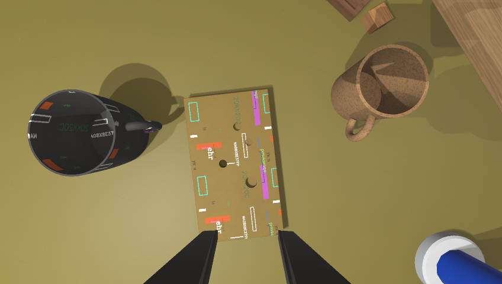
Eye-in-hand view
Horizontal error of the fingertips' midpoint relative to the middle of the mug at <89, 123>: 191 mm
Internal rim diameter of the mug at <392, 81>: 73 mm
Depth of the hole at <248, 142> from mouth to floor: 3 mm
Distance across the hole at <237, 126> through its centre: 11 mm
